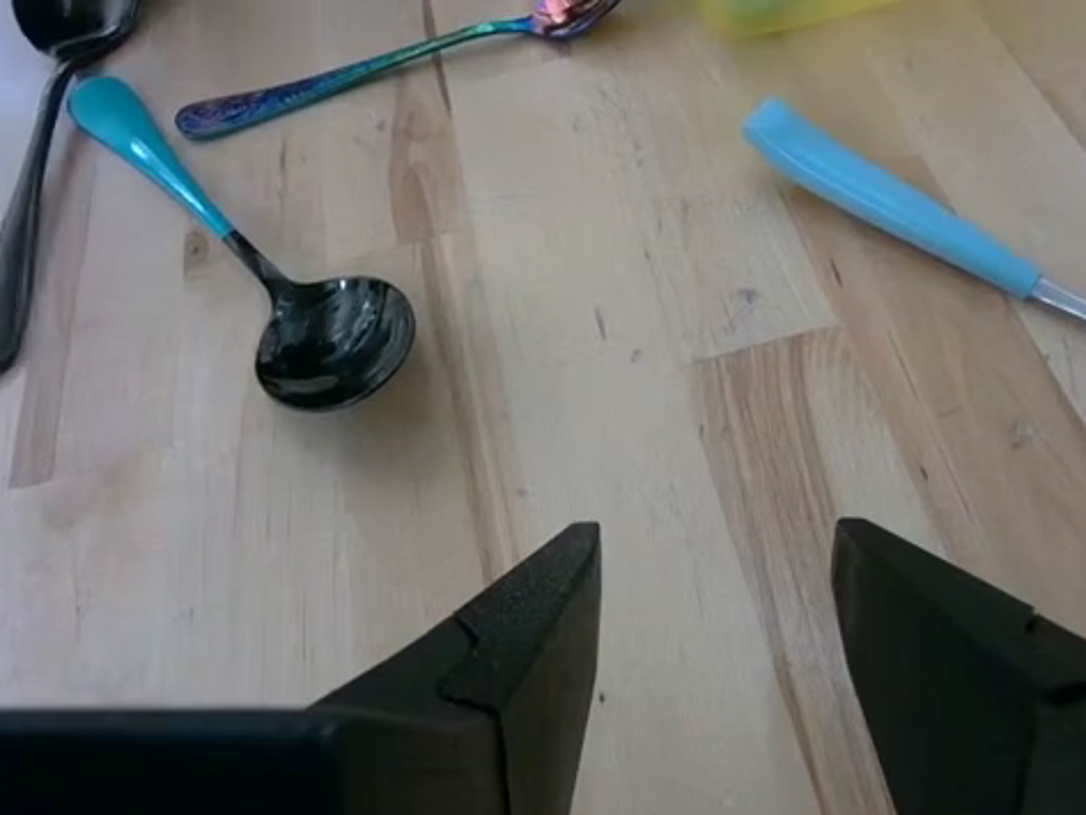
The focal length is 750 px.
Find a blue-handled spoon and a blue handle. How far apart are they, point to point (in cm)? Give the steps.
Blue-handled spoon: at (336, 343), depth ≈ 18.3 cm
Blue handle: at (800, 150), depth ≈ 20.2 cm
Difference across the image ≈ 13.0 cm
Depth difference = 20.2 − 18.3 = 1.9 cm
Distance = √(difference across the image² + depth difference²) = √(13.0² + 1.9²) = 13.1 cm
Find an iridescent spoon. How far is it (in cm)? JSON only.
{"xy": [210, 118], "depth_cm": 24.7}
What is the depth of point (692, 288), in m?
0.201
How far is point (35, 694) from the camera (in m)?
0.165
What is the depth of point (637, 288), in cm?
20.2
